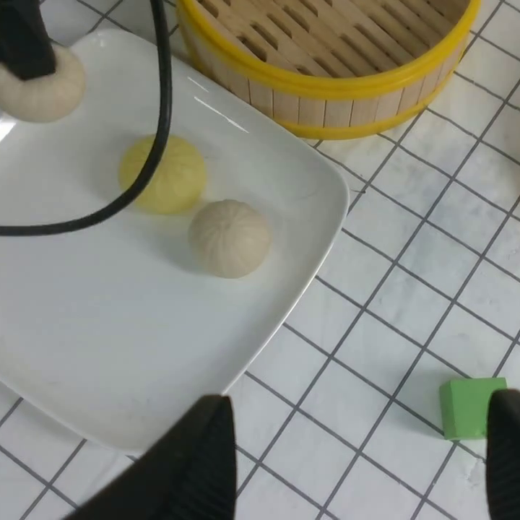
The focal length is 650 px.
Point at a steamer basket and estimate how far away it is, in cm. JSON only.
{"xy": [339, 63], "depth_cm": 47.3}
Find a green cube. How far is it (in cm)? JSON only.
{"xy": [465, 394], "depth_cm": 39.1}
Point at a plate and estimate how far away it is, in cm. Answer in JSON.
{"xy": [89, 315], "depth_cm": 42.7}
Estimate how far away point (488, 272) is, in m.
0.457
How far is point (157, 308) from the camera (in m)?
0.431
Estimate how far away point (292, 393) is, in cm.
42.1
